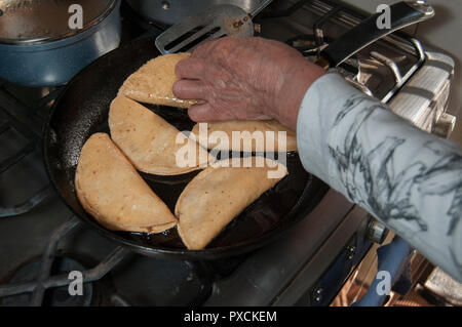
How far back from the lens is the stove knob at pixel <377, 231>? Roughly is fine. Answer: Roughly 70 centimetres
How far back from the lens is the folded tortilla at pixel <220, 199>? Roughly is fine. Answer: Roughly 72 centimetres
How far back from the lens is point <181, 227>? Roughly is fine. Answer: Roughly 70 centimetres
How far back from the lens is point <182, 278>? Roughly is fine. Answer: Roughly 67 centimetres
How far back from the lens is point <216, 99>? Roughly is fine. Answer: Roughly 74 centimetres
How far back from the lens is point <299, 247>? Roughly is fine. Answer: Roughly 66 centimetres
